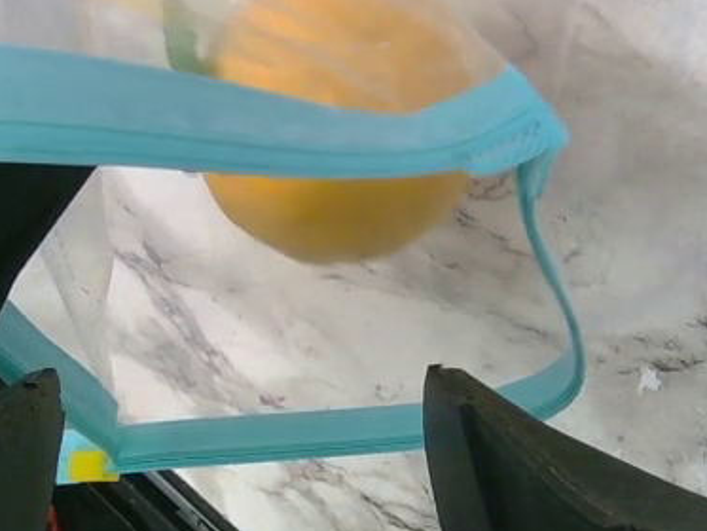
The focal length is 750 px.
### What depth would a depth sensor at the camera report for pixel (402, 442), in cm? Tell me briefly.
It's roughly 22.2 cm from the lens.

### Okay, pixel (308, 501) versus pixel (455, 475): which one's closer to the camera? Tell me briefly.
Going with pixel (455, 475).

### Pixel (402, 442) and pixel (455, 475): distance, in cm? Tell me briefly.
About 9.6 cm.

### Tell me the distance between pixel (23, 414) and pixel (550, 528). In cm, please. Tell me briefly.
Somewhere around 8.5 cm.

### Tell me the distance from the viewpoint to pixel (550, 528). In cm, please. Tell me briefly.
8.5 cm.

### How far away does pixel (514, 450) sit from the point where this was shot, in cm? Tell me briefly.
Approximately 9.9 cm.

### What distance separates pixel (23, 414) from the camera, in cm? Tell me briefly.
Its depth is about 11.9 cm.

